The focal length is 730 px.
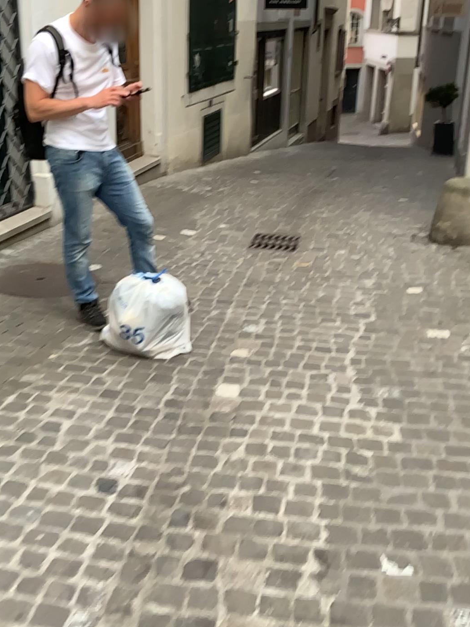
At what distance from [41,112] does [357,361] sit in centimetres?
192

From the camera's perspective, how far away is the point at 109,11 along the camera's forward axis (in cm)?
327

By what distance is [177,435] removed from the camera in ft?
9.33

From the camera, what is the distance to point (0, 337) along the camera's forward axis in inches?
144

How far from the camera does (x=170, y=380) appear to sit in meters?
3.29

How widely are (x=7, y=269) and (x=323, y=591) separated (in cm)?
325

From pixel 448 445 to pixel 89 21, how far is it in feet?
7.88

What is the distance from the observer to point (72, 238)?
3.66 metres

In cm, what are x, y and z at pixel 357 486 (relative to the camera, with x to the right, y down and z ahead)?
(42, 59, 252)

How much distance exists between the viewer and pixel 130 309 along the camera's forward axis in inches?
133

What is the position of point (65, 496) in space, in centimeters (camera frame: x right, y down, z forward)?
(-57, 62, 245)

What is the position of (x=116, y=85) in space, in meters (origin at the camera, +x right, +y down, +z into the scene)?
(-0.56, -1.07, 3.37)

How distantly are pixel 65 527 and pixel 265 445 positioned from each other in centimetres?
82

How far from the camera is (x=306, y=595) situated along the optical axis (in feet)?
6.70

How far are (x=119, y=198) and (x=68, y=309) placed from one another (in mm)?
756

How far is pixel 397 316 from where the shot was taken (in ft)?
13.3

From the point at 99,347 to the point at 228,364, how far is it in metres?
0.66

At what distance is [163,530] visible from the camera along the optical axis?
2305mm
